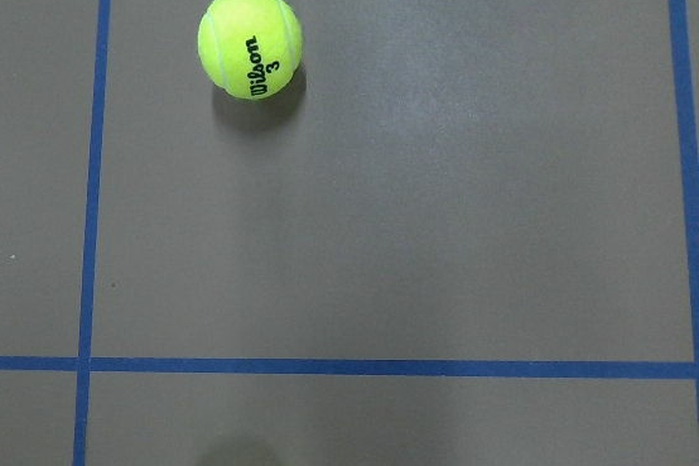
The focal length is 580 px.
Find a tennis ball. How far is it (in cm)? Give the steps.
Location: (249, 35)
Edges: (198, 42), (302, 42)
Size in the image = 302 - 198 = 104 px
Physical size ~ 6.6 cm
Distance = focal length * physical size / size in the image = 580 * 6.6 / 104 = 36.8 cm
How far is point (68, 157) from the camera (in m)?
0.45
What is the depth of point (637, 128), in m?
0.36
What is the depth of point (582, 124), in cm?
37.1
